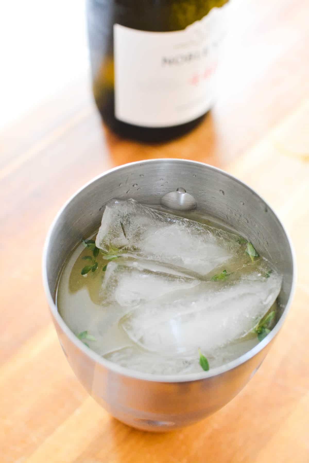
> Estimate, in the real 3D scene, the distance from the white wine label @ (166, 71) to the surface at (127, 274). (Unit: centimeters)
approximately 13.8 centimeters
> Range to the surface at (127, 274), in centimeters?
approximately 32.6 centimeters
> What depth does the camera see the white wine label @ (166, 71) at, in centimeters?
approximately 41.3 centimeters
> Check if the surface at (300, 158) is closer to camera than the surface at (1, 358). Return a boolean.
false
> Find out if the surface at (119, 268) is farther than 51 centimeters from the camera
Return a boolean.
false
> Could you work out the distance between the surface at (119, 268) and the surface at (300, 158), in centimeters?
approximately 18.2 centimeters
